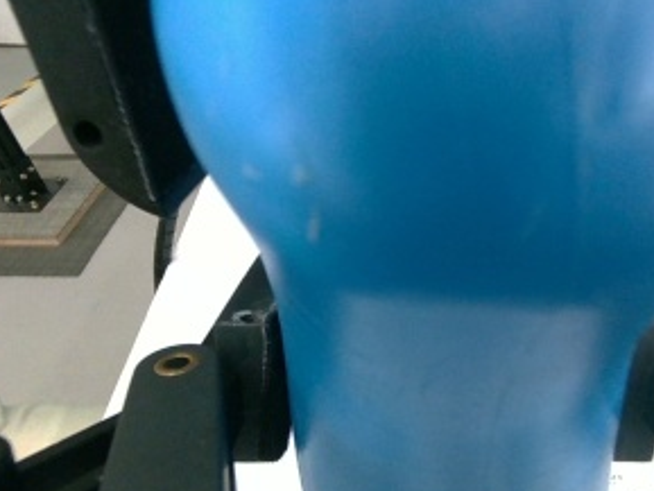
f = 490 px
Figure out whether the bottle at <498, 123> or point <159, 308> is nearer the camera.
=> the bottle at <498, 123>
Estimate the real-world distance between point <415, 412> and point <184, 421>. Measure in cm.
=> 2.9 centimeters
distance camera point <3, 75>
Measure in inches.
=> 102.4 inches
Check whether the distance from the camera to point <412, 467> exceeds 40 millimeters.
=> yep
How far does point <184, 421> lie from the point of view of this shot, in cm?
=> 6.2 centimeters
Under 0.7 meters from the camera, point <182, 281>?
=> yep
